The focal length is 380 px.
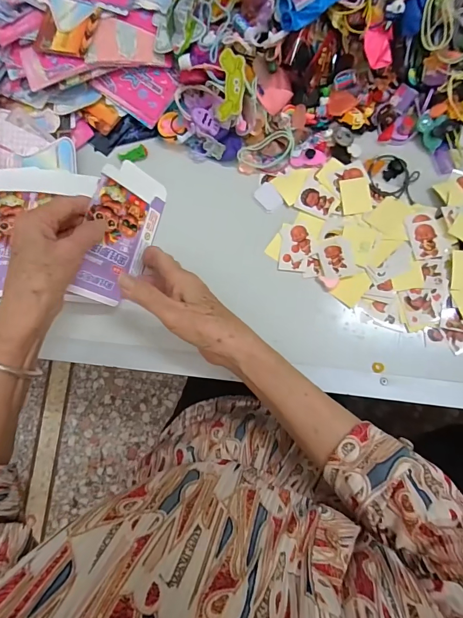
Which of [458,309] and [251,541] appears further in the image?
[458,309]

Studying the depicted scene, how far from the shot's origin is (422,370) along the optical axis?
1.239 ft

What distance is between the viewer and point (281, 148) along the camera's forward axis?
1.393 ft

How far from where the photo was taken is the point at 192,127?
0.425m

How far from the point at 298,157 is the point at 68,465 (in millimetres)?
988

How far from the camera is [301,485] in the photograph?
36.5 centimetres

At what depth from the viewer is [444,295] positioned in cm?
37.8

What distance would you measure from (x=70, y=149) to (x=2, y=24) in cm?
15.5

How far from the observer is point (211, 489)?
0.865 feet

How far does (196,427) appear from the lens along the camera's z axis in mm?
437

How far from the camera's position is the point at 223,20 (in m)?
0.405

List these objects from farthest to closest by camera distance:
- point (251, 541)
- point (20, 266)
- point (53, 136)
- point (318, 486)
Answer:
point (53, 136)
point (318, 486)
point (20, 266)
point (251, 541)

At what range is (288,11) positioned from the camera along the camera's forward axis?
365mm

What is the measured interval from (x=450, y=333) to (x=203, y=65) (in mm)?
383

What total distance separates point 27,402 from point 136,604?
104.1 centimetres

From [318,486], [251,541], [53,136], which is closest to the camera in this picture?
[251,541]

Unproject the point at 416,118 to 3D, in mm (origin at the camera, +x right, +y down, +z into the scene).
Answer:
(202, -208, 409)

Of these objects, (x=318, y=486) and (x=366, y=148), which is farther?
(x=366, y=148)

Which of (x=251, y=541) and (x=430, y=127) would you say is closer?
(x=251, y=541)

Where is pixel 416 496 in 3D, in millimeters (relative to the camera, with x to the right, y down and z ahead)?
(134, 135, 271)

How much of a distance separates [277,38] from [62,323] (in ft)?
1.186

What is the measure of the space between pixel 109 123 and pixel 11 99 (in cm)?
12.7

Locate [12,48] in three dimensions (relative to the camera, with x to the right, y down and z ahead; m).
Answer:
(-0.252, -0.299, 0.431)
